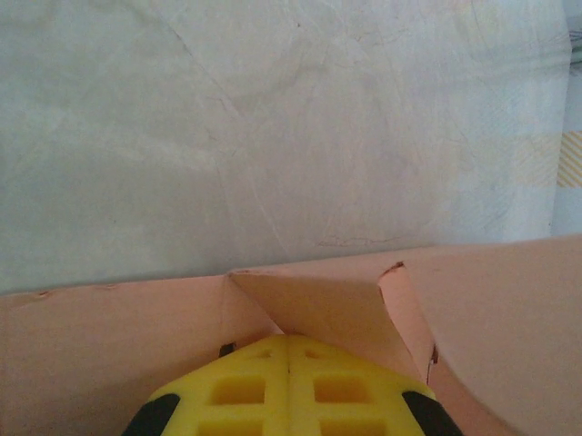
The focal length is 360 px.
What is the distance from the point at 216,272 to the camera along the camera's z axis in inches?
3.46

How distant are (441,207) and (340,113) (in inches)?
4.00

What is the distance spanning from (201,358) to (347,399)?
0.036 m

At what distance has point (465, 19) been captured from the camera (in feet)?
0.642

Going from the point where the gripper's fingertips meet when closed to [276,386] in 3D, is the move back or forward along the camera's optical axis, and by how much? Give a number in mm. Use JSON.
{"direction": "back", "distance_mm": 28}

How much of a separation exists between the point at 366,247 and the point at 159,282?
85 millimetres

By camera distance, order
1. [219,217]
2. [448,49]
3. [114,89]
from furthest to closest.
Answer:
[448,49], [219,217], [114,89]

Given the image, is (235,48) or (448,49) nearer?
(235,48)

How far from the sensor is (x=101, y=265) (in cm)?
6.8

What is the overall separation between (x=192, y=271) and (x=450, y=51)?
0.178m

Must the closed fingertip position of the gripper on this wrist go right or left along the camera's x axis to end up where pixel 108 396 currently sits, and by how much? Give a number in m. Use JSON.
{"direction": "left", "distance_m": 0.036}

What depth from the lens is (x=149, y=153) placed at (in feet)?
0.241

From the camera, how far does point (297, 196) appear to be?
0.107 metres

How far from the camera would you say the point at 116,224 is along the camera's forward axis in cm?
7.0

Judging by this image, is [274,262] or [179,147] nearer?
[179,147]

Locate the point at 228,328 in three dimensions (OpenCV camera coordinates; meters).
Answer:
(-0.015, 0.028, 0.091)

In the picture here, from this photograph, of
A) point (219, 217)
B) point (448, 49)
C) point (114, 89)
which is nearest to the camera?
point (114, 89)

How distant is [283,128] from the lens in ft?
0.330

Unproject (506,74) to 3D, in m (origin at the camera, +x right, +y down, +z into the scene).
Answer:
(0.166, -0.109, 0.266)

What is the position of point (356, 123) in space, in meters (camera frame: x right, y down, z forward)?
(0.025, -0.034, 0.126)

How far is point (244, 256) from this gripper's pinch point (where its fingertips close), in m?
0.028

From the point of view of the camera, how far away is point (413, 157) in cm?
16.2

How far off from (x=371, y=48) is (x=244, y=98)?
0.218 ft

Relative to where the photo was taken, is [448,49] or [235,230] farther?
[448,49]

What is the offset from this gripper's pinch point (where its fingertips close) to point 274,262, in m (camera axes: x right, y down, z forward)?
(-0.004, -0.023, 0.010)

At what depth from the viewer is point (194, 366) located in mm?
84

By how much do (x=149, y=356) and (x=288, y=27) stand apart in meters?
0.091
